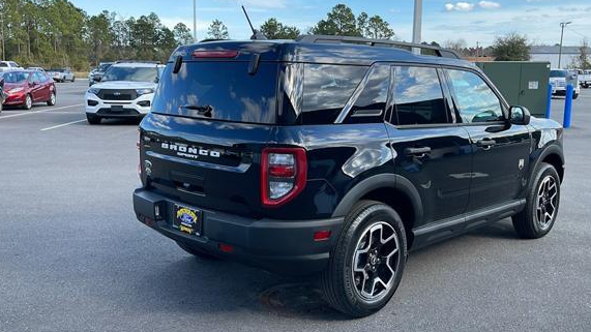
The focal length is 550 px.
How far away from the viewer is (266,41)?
3668mm

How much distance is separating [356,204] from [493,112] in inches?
81.0

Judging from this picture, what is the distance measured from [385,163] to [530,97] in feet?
47.1

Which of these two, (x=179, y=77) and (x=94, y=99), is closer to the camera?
(x=179, y=77)

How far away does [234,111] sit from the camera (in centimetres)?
364

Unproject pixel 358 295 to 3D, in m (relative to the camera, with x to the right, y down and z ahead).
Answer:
(0.43, 0.88, 3.76)

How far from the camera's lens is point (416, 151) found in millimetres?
4031

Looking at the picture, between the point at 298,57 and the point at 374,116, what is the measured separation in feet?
2.38

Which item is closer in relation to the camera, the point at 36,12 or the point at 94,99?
the point at 94,99

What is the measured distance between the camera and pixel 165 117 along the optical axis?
4.22 meters

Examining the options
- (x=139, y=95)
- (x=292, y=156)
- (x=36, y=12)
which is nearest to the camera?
(x=292, y=156)

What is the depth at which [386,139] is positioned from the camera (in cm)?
384

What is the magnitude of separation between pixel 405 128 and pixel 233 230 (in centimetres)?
150

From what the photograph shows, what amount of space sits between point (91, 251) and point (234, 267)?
1.39 meters

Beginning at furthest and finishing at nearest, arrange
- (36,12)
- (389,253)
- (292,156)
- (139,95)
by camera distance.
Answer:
(36,12)
(139,95)
(389,253)
(292,156)

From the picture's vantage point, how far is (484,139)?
473 centimetres

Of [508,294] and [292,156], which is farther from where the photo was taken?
[508,294]

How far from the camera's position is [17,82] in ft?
67.7

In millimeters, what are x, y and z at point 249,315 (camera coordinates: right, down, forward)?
(-319, 1052, 3869)

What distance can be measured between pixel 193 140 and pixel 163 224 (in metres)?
0.72

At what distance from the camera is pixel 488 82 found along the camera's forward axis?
5.00m

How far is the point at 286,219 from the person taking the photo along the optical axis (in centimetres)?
340

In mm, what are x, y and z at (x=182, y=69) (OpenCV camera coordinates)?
(-858, -732, 4178)
